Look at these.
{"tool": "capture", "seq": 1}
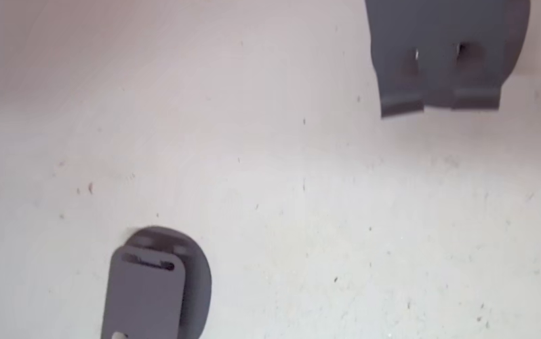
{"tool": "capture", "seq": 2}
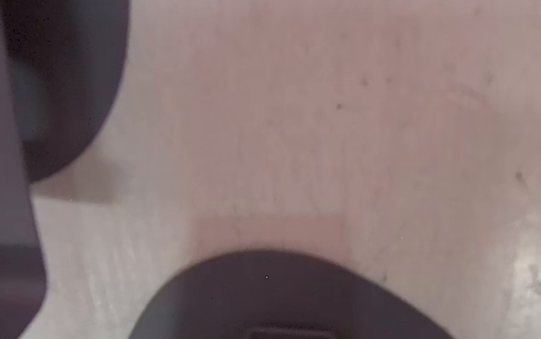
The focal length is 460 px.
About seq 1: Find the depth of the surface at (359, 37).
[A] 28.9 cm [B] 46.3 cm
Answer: [A]
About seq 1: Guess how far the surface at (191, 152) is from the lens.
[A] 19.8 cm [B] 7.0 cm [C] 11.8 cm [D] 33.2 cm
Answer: [D]
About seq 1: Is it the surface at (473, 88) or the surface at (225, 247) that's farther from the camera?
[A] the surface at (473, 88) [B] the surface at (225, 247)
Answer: [B]
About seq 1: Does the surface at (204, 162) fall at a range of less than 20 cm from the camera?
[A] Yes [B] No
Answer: [B]
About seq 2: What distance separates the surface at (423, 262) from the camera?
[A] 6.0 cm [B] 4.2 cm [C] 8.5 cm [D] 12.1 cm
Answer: [C]
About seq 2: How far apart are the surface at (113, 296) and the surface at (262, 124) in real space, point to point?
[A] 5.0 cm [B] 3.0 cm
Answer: [A]
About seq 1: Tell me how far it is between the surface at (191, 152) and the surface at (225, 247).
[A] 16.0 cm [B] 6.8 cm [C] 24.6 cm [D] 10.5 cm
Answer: [B]
